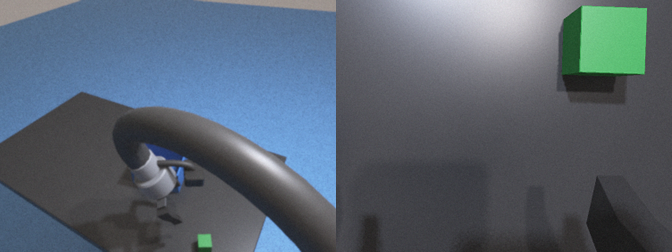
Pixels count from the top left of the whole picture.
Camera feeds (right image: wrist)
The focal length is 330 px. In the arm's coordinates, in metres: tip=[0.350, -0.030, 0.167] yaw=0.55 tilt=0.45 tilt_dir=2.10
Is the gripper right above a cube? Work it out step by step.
Cube: at (604, 41)
Spot straight below the gripper: (455, 152)
Gap right in the image ~ 0.067 m
Gap up in the image ~ 0.055 m
Image right, in the arm's axes = (cos(yaw), sin(yaw)) = (cos(0.55), sin(0.55)) = (0.853, 0.523)
Image up, in the arm's axes = (-sin(yaw), cos(yaw)) = (-0.523, 0.853)
Move = gap right * image right + gap up * image up = 0.067 * (0.853, 0.523) + 0.055 * (-0.523, 0.853) = (0.028, 0.082) m
Target = tip + move = (0.350, -0.030) + (0.028, 0.082) = (0.378, 0.052) m
Distance to move = sqrt(0.028**2 + 0.082**2) = 0.087 m
Lined up (within 0.02 m)? 0.087 >= 0.02, so no
